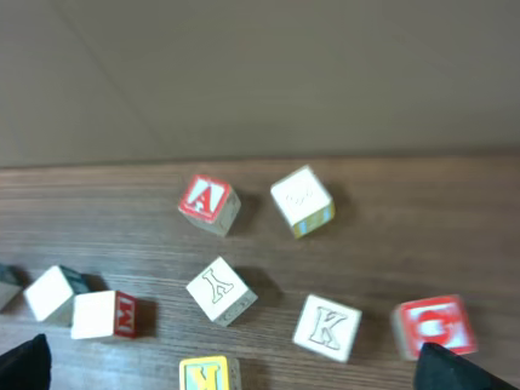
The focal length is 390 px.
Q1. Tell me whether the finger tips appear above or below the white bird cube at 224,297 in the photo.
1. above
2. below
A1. 2.

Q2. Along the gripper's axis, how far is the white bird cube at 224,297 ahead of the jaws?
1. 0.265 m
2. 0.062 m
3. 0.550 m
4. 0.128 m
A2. 4.

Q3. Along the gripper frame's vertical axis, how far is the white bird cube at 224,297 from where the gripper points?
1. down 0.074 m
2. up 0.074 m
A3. 1.

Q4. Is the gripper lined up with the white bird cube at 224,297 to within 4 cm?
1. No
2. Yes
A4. 1.

